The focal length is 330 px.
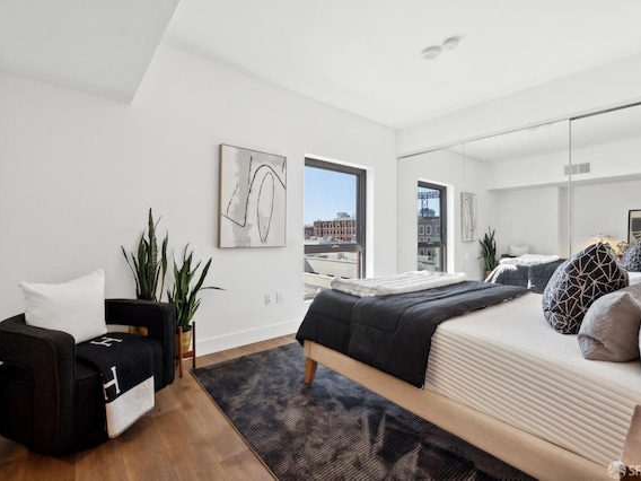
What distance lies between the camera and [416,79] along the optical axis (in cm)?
312

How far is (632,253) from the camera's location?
8.50 ft

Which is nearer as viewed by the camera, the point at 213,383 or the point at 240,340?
the point at 213,383

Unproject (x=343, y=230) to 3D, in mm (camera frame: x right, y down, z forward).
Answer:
(288, -118, 4060)

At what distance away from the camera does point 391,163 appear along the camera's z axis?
14.5 ft

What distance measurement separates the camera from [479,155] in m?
3.63

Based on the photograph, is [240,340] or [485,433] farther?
[240,340]

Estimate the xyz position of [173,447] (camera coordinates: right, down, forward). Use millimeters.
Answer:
(-739, 1041, 1660)

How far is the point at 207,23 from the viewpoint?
7.71ft

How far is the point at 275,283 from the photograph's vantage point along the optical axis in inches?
131

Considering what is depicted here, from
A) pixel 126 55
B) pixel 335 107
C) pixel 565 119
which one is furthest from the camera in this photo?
pixel 335 107

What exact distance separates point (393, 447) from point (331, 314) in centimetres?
79

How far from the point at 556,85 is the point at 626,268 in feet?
5.70

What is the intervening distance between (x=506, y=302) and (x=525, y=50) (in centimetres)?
201

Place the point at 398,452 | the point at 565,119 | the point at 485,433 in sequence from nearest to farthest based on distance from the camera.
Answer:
the point at 485,433 < the point at 398,452 < the point at 565,119

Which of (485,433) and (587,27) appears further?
(587,27)

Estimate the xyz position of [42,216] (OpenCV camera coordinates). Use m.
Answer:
(-1.84, -0.16, 2.19)

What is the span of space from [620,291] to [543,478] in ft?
2.57

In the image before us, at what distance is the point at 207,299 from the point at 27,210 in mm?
1369

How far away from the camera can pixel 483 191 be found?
3.62 meters

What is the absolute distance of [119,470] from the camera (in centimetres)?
150

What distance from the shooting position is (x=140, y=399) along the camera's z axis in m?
1.77

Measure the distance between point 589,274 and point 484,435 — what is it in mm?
868
